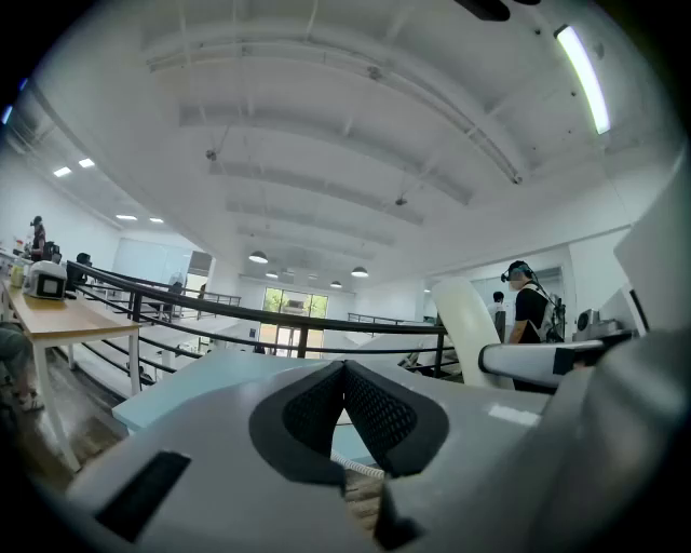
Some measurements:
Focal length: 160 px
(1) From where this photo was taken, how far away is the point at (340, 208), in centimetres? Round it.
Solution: I'd say 447 cm.
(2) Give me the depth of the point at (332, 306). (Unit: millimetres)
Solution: Roughly 7374 mm from the viewpoint.
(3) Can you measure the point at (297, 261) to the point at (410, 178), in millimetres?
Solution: That's roughly 5780 mm.
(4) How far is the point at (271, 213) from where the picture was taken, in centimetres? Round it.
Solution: 476 cm.
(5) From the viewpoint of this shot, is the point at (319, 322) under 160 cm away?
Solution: Yes
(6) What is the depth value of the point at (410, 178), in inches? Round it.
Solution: It's roughly 122 in from the lens.
